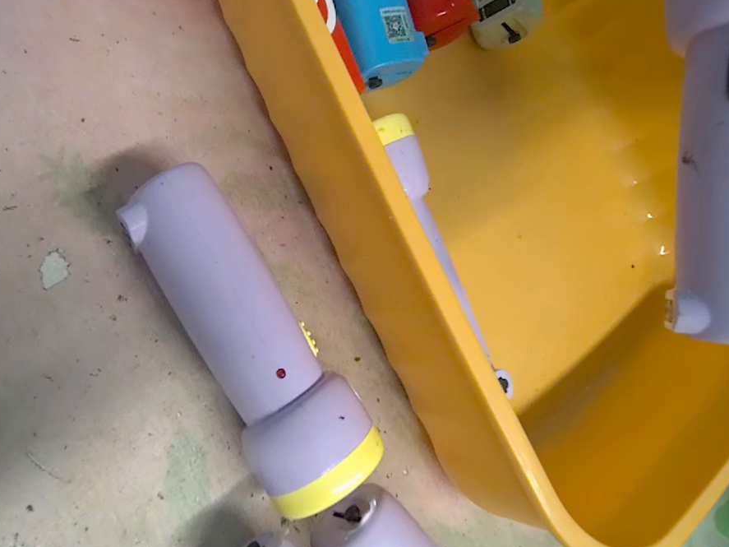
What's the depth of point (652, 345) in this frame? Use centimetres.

about 33.8 cm

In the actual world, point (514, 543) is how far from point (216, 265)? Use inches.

about 7.6 in

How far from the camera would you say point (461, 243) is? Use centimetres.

about 28.8 cm

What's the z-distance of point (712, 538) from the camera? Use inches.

about 14.1 in

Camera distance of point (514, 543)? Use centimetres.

about 27.2 cm

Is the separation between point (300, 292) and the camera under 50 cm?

yes

